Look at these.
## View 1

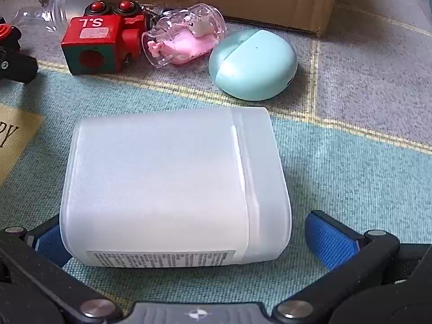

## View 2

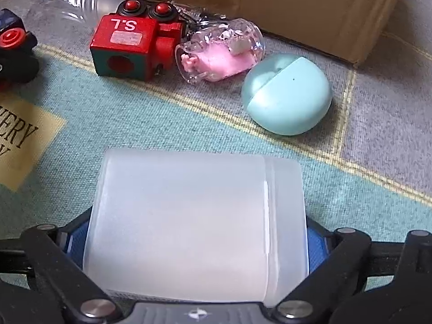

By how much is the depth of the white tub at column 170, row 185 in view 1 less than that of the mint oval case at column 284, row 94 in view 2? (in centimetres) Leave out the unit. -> 7
